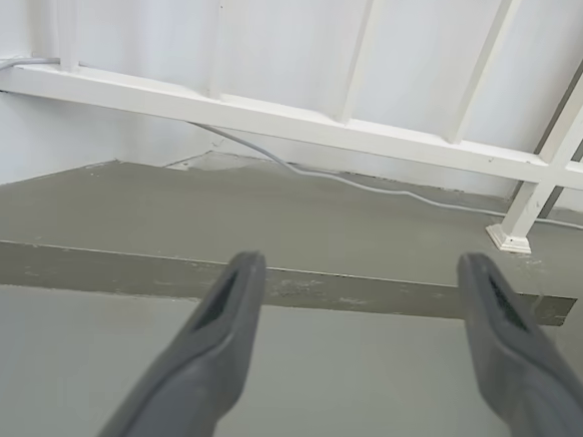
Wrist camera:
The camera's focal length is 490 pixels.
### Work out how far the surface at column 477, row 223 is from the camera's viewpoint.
37.2 inches

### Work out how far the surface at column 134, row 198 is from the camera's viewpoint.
31.1 inches

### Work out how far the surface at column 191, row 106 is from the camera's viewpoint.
27.8 inches

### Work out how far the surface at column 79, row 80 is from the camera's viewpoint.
26.6 inches

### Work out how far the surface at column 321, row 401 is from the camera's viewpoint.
24.6 inches

